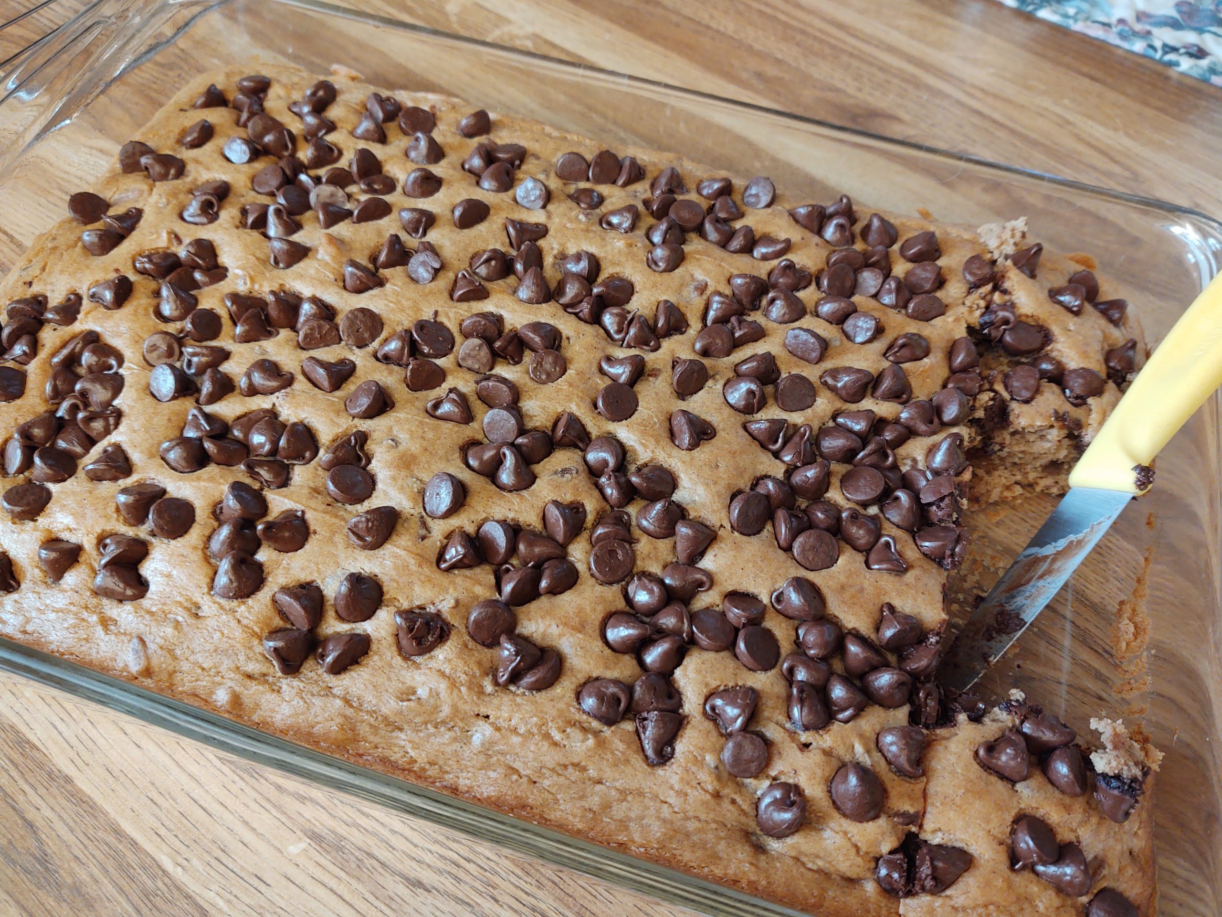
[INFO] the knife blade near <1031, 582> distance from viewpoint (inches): 11.7
